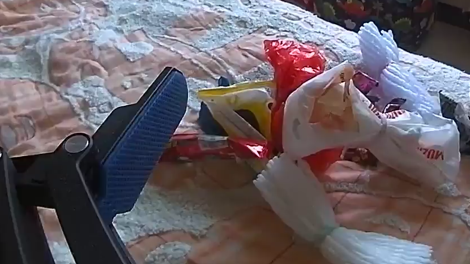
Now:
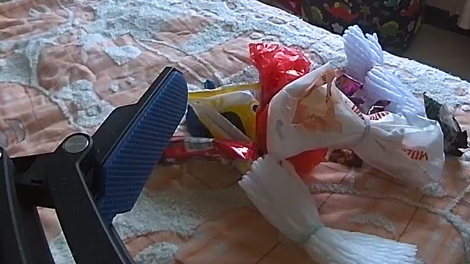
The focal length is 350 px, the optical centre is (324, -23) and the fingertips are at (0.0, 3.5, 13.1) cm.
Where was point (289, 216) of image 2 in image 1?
[303, 216]
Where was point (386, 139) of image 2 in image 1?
[402, 138]
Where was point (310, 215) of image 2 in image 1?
[325, 215]
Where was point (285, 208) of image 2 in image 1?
[300, 208]
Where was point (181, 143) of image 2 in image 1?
[195, 141]
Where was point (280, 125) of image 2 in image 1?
[296, 124]
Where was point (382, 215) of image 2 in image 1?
[397, 215]
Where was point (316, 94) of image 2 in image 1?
[333, 92]
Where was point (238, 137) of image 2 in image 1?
[253, 135]
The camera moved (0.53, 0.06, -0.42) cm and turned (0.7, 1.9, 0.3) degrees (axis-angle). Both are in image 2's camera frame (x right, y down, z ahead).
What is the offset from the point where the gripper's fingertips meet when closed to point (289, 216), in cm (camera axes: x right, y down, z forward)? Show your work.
In image 1: (303, 216)
Lens distortion: too large to triangulate
Depth ≈ 20.8 cm
Right of the camera ≈ -2.5 cm
Down from the camera ≈ 17.2 cm
From the fingertips = (right, down, depth) − fingertips = (-2.5, 17.2, 20.8) − (0.0, 3.5, 13.1) = (-2.5, 13.7, 7.7) cm
Between the fingers? no
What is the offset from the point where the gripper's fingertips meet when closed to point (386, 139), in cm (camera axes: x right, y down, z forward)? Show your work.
In image 1: (402, 138)
Lens distortion: too large to triangulate
Depth ≈ 26.9 cm
Right of the camera ≈ 5.2 cm
Down from the camera ≈ 13.7 cm
From the fingertips = (right, down, depth) − fingertips = (5.2, 13.7, 26.9) − (0.0, 3.5, 13.1) = (5.2, 10.2, 13.8) cm
Between the fingers? no
